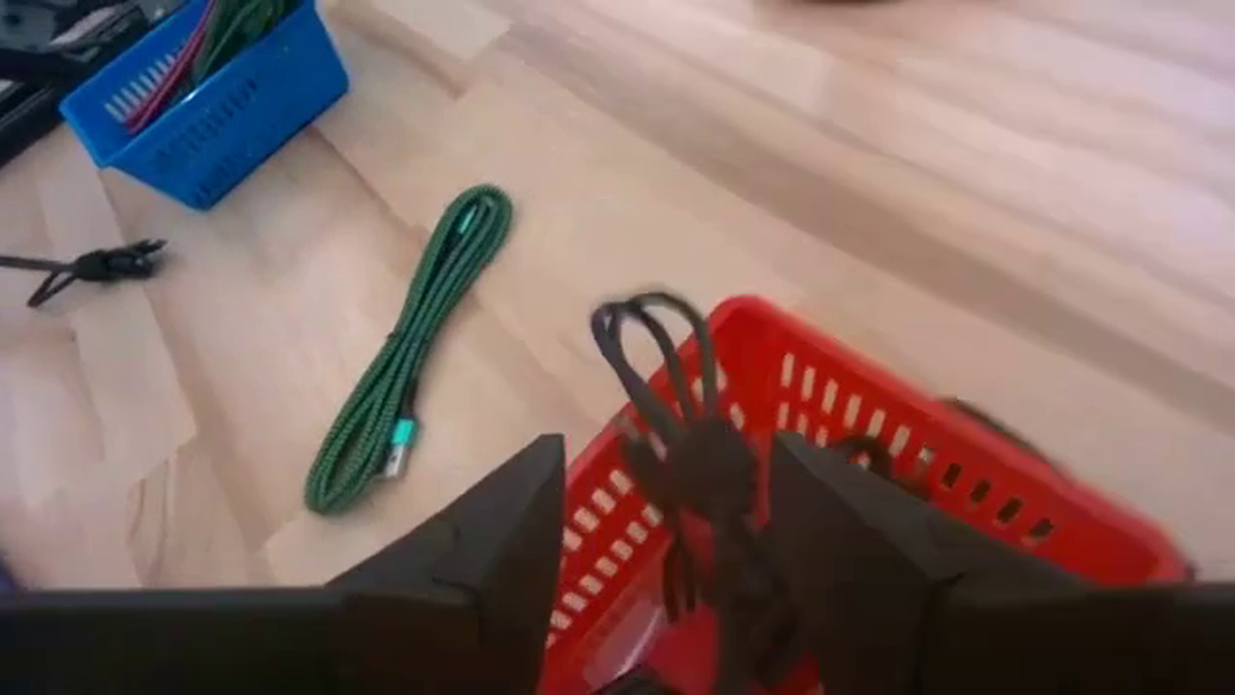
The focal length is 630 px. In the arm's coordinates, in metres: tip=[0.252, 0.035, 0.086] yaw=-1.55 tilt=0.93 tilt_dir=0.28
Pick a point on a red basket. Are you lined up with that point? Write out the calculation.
Red basket: pixel (799, 387)
Spot straight below the gripper: (717, 519)
Gap right in the image ≈ 0.022 m
Gap up in the image ≈ 0.040 m
Image right, in the arm's axes = (cos(yaw), sin(yaw)) = (cos(-1.55), sin(-1.55)) = (0.021, -1.000)
Image up, in the arm's axes = (-sin(yaw), cos(yaw)) = (1.000, 0.021)
Move = gap right · image right + gap up · image up = 0.022 · (0.021, -1.000) + 0.040 · (1.000, 0.021) = (0.040, -0.021) m
Target = tip + move = (0.252, 0.035) + (0.040, -0.021) = (0.292, 0.014) m
Length of the move = √(0.040² + (-0.021)²) = 0.045 m
Lined up (within 0.02 m)? 0.045 ≥ 0.02, so no
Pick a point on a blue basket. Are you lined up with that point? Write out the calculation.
Blue basket: pixel (263, 97)
Spot straight below the gripper: (717, 519)
Gap right in the image ≈ -0.252 m
Gap up in the image ≈ 0.273 m
Image right, in the arm's axes = (cos(yaw), sin(yaw)) = (cos(-1.55), sin(-1.55)) = (0.021, -1.000)
Image up, in the arm's axes = (-sin(yaw), cos(yaw)) = (1.000, 0.021)
Move = gap right · image right + gap up · image up = -0.252 · (0.021, -1.000) + 0.273 · (1.000, 0.021) = (0.268, 0.258) m
Target = tip + move = (0.252, 0.035) + (0.268, 0.258) = (0.520, 0.293) m
Length of the move = √(0.268² + 0.258²) = 0.372 m
Lined up (within 0.02 m)? 0.372 ≥ 0.02, so no
